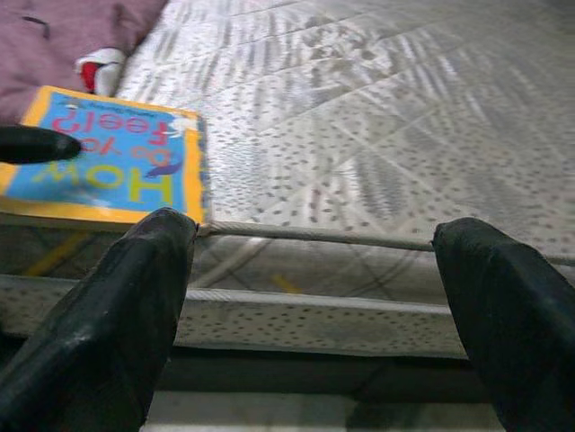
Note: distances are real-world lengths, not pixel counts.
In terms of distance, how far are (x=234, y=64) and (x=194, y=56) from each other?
2.27 inches

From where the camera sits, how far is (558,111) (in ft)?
1.963

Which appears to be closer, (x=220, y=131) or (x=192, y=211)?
(x=192, y=211)

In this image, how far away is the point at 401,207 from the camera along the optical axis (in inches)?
14.96

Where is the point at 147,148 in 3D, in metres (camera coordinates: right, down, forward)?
(-0.140, -0.064, 0.361)

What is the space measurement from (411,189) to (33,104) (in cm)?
39.5

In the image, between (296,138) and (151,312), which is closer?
(151,312)

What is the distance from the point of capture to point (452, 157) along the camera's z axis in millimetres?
454

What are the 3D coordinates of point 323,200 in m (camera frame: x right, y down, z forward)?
(0.036, -0.012, 0.369)

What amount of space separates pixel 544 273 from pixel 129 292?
0.241ft

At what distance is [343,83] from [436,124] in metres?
0.145

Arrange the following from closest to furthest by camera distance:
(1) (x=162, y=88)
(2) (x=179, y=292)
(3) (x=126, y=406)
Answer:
(3) (x=126, y=406) < (2) (x=179, y=292) < (1) (x=162, y=88)

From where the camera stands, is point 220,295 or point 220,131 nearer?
point 220,295

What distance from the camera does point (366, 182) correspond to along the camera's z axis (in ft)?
1.304

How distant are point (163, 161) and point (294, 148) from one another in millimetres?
145

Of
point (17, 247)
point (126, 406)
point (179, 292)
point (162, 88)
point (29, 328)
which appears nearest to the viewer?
point (126, 406)

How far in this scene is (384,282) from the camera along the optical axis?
350mm

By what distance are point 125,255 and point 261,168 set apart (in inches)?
12.74

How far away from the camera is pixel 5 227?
11.39 inches

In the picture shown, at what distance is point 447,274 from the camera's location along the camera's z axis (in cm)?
9.4

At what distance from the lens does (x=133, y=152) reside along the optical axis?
1.152ft

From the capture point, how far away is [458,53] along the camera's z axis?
693mm

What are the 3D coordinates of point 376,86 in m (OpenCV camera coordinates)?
(0.132, -0.188, 0.546)
